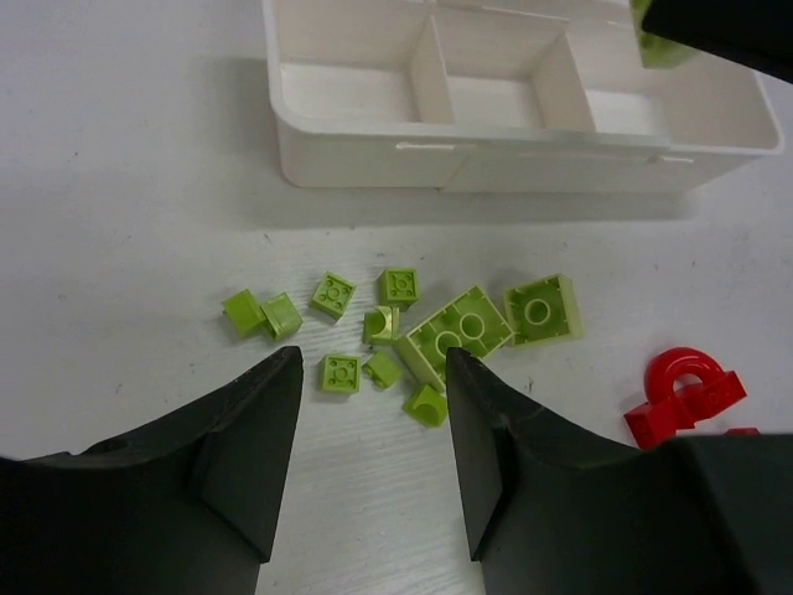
What is the lateral distance, with direction, from the gripper tips to the lime-green lego brick at column 543, row 316?
0.078 metres to the right
How far must the jaws travel forward to reach the level of the green brick at column 468, row 322?
roughly 0.059 metres
what depth is the white three-compartment tray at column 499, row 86 at
roughly 0.303 metres
Should the jaws be shifted right to match up with the white three-compartment tray? Yes or no?
yes
L/R offset to the green brick at column 468, row 322 from the tips?
0.040 metres to the right
